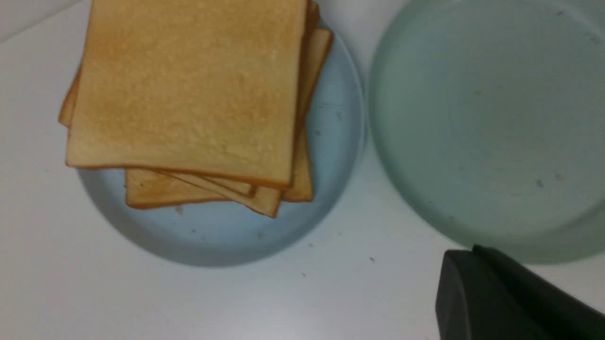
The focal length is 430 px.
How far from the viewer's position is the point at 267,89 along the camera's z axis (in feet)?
0.823

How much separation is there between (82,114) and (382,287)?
208 millimetres

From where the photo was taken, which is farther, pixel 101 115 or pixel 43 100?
pixel 43 100

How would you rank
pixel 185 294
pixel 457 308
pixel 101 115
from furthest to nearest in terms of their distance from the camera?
pixel 185 294 → pixel 101 115 → pixel 457 308

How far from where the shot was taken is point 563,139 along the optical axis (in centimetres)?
27.9

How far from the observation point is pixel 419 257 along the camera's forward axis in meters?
0.274

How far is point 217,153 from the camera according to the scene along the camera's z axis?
248mm

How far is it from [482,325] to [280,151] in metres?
0.174

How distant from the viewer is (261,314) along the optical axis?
275 millimetres

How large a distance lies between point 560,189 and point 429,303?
11.0 centimetres

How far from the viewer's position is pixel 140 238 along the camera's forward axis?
28.0 cm

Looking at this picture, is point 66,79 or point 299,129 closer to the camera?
point 299,129

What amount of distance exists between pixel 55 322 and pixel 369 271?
21.0cm

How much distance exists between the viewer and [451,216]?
0.273 meters

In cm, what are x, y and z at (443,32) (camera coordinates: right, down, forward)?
(9.6, -9.9, 29.7)

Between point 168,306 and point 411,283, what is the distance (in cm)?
15.8

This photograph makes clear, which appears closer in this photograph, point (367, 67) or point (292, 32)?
point (292, 32)

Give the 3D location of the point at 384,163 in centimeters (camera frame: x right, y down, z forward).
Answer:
(5.1, -0.8, 27.6)

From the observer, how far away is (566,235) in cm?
26.7

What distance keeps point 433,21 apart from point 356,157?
0.367ft

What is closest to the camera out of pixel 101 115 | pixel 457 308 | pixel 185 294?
pixel 457 308

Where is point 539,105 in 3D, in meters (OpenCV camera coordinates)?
(0.155, -0.046, 0.285)

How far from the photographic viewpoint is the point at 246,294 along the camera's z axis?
0.911ft
